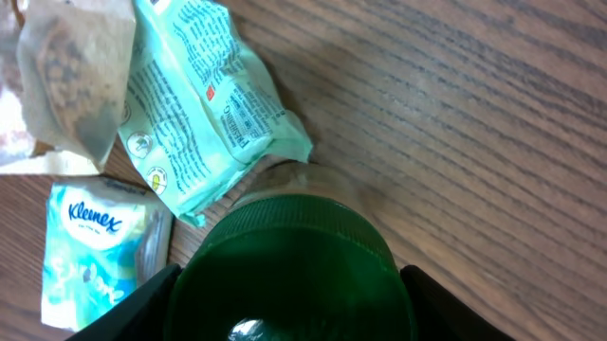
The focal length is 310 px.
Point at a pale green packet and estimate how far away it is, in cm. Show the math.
Position in the image: (207, 118)
Opposite edges: (136, 18), (240, 178)
Size in the image = √((240 − 136)² + (178 − 18)²) = 191 px
True size ≈ 7.7 cm
Depth = focal length × true size ÷ size in the image = 310 × 7.7 ÷ 191 = 12.5 cm
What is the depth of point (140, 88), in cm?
12.7
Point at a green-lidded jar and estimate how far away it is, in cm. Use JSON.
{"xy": [289, 276], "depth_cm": 7.2}
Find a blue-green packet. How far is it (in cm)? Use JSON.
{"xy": [108, 217], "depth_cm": 13.9}
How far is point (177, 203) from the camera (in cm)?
13.3
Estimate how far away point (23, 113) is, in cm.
10.6
